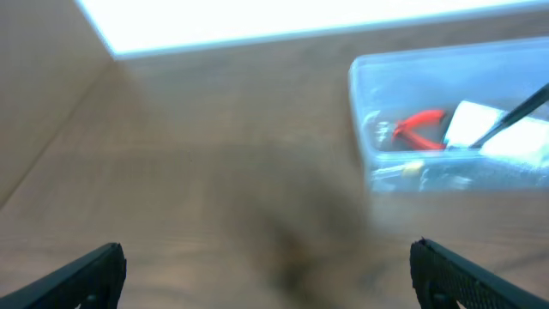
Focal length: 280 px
Tell me which way, left or right, the TCP should go for the pliers.
Answer: right
How far ahead along the tool axis is the pliers from the TCP in metres? Roughly is fine. Leave out the unit.
Answer: 0.34
